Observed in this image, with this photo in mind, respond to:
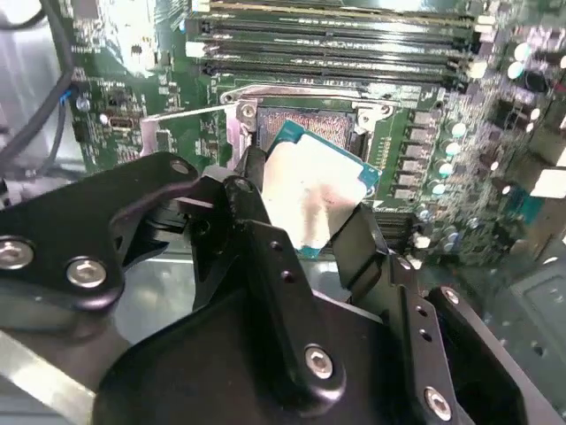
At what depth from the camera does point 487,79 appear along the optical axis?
202mm

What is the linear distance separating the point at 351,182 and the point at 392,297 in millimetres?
55

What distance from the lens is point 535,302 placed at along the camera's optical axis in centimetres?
20.6

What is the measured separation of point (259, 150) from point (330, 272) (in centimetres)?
15.1

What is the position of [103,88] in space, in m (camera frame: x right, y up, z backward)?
(-0.105, 0.072, -0.206)

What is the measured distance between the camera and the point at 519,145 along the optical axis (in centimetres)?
22.3

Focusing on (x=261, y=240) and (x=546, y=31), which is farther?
(x=546, y=31)

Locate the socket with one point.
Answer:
(305, 124)

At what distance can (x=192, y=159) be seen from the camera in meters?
0.230

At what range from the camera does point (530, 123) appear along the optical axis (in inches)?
8.05

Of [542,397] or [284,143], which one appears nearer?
[542,397]

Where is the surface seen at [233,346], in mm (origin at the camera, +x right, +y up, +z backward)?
(-9, -26, -66)

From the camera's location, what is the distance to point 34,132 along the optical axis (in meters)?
0.172

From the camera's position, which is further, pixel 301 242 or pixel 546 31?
pixel 546 31

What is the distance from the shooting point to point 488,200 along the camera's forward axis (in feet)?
0.805

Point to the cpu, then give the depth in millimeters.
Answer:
[314,196], 144 millimeters

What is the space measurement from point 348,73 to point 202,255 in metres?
0.145

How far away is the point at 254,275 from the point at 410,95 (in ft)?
0.573

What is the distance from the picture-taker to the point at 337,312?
88 mm
